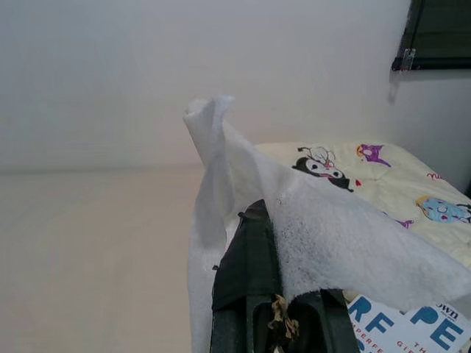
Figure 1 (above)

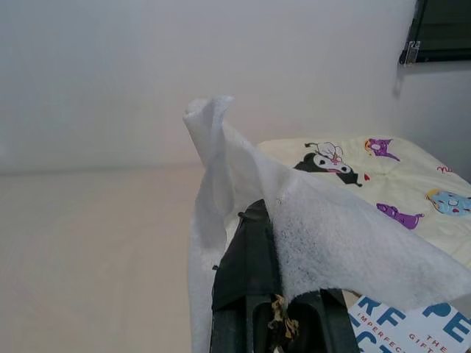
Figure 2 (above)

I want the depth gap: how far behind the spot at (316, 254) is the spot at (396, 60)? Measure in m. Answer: about 0.968 m
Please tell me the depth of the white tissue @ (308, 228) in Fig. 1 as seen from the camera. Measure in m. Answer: about 0.068 m
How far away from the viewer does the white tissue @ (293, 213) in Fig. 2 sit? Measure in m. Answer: about 0.071 m
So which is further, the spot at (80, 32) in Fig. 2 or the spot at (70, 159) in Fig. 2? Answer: the spot at (70, 159) in Fig. 2
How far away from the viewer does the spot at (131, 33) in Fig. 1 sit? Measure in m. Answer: about 0.863 m
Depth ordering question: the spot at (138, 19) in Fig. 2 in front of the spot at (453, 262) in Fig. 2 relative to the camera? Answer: no
